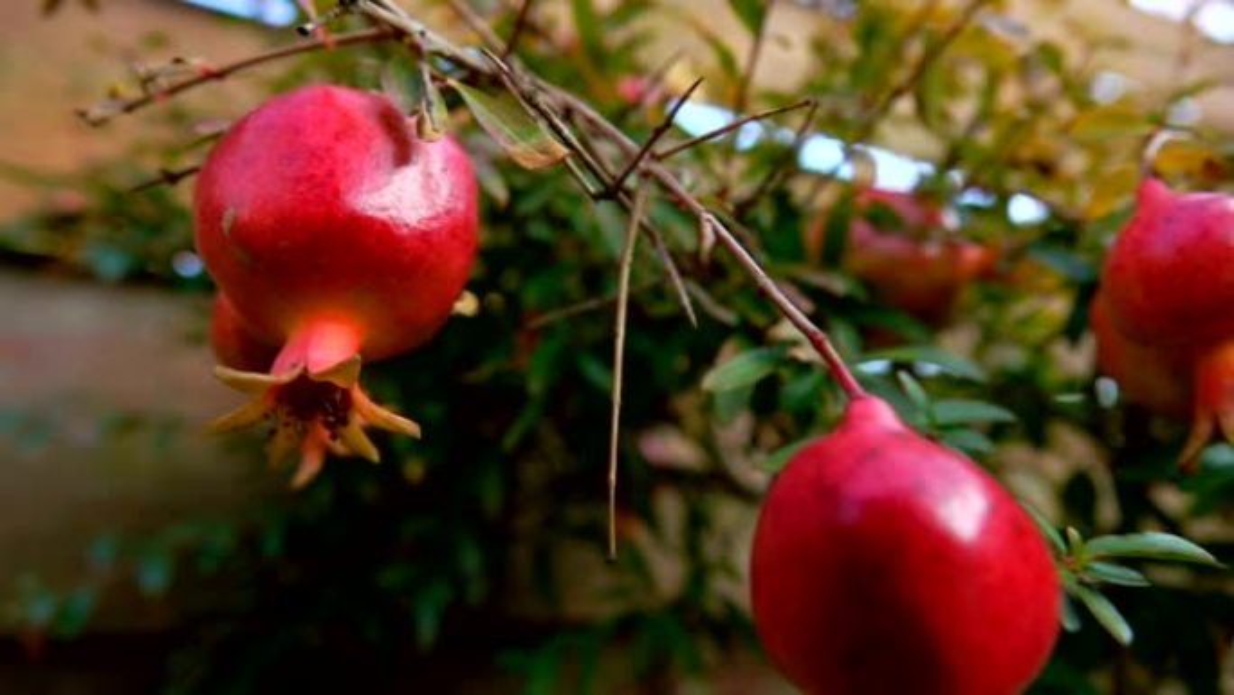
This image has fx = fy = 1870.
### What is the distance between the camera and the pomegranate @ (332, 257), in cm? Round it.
About 36cm

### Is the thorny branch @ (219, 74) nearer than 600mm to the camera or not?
Yes

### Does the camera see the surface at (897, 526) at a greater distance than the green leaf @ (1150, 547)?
No

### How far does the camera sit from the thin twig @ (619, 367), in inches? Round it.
About 14in

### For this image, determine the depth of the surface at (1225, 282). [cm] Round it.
About 40cm

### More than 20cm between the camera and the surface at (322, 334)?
Yes

